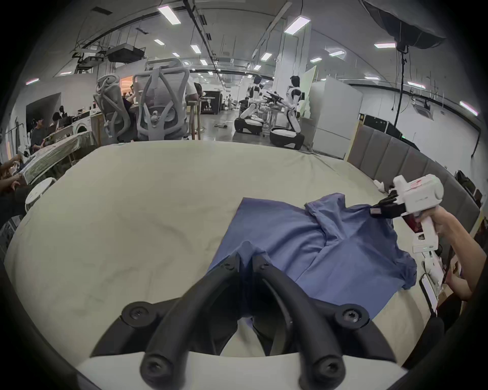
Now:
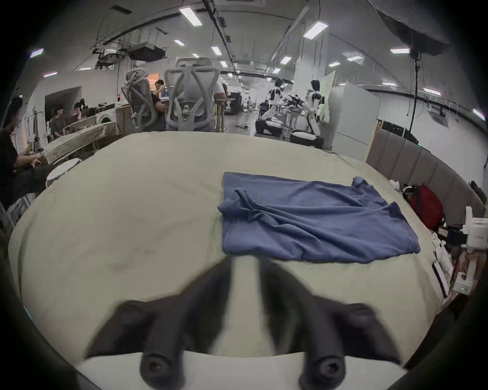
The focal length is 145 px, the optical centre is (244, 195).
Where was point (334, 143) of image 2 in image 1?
[314, 139]
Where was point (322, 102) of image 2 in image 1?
[303, 98]
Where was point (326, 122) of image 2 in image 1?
[307, 118]
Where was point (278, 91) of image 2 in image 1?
[257, 89]
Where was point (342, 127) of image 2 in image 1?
[323, 123]
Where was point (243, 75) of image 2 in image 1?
[224, 73]
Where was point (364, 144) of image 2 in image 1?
[346, 139]
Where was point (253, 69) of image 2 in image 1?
[233, 67]
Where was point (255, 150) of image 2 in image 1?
[219, 161]
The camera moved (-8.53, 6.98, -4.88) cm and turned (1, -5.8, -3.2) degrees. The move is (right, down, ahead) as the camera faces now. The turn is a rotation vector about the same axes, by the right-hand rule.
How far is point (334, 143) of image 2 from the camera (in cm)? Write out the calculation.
Match in image 1: (314, 139)
Lens distortion: too large to triangulate
Depth ≈ 265.2 cm
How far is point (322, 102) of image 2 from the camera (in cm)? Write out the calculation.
Match in image 1: (303, 98)
Lens distortion: too large to triangulate
Depth ≈ 223.3 cm
